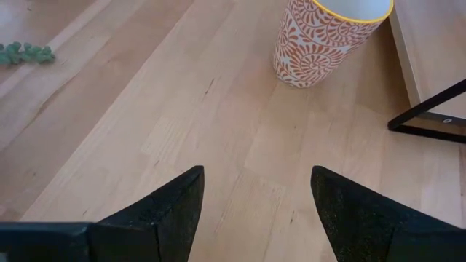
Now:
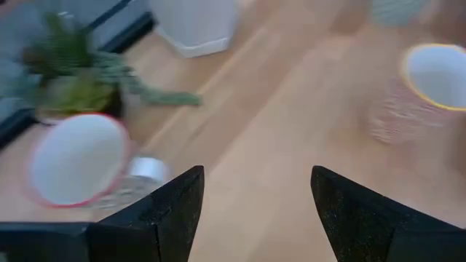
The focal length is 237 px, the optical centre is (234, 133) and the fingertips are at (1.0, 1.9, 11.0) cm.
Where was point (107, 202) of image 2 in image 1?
out of view
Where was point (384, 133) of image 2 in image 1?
[292, 72]
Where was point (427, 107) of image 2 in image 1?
[330, 23]
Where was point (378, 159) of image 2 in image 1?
[290, 104]
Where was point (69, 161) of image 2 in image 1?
out of view
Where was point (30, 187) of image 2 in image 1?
out of view
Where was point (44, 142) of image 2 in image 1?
out of view
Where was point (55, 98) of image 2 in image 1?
out of view
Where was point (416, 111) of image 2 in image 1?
[320, 32]
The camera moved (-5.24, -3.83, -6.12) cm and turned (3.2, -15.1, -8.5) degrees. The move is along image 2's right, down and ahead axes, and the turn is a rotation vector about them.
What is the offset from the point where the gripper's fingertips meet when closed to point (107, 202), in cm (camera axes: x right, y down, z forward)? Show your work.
Match in image 1: out of view, so can't triangulate
Estimated depth ≈ 18.7 cm
Right of the camera ≈ -10.2 cm
Down from the camera ≈ 5.5 cm
Offset = (right, down, depth) − fingertips = (-10.2, 5.5, 18.7) − (1.0, 1.9, 11.0) = (-11.2, 3.6, 7.7) cm
Is that point where the fingertips would close? no
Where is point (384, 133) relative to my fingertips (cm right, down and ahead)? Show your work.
Match in image 1: (292, 72)
Lens distortion: small
With the camera's turn undone = (292, 72) rotated by (-3.2, 15.1, 8.5) degrees = (372, 95)
Shift in y = 95 − 133 = -38 px
Pixels from centre = 95 − 133 = -38 px
Depth = (focal length × move down − pixels from centre × move ahead) / shift = (237 × (-3.83) − (-38) × (-6.12)) / (-38) = (-907.71 − 232.56) / (-38) = -1140.27 / (-38) = 30.0 cm
Right of the camera ≈ 19.2 cm
Down from the camera ≈ 0.0 cm
Offset = (right, down, depth) − fingertips = (19.2, 0.0, 30.0) − (1.0, 1.9, 11.0) = (18.2, -1.9, 19.0) cm
Is that point where the fingertips would close? no
